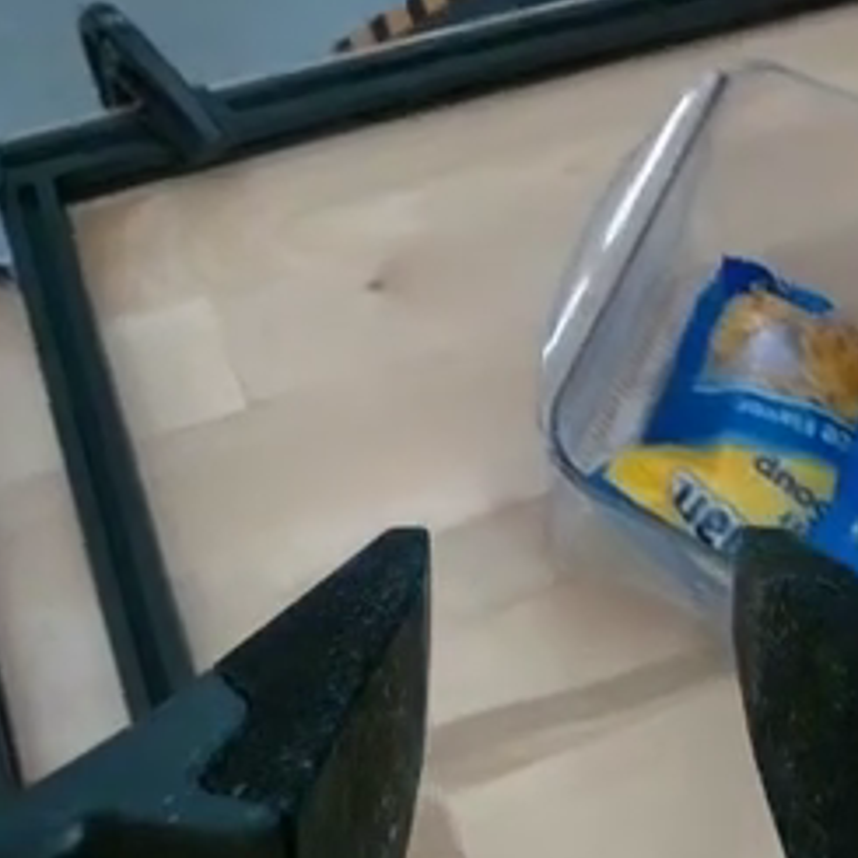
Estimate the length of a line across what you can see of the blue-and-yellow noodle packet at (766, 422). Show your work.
True size ≈ 6.1 cm
Opposite edges: (671, 370), (840, 463)
Size in pixels = √((840 - 671)² + (463 - 370)²) = 193 px
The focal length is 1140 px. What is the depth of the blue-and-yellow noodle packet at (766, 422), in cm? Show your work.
Depth = focal length × true size / size in pixels = 1140 × 6.1 / 193 = 36.0 cm
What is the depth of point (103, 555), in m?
0.34
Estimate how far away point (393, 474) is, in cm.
38.1
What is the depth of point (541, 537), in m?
0.38
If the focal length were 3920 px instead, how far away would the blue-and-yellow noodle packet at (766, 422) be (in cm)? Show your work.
Depth = focal length × true size / size in pixels = 3920 × 6.1 / 193 = 123.9 cm
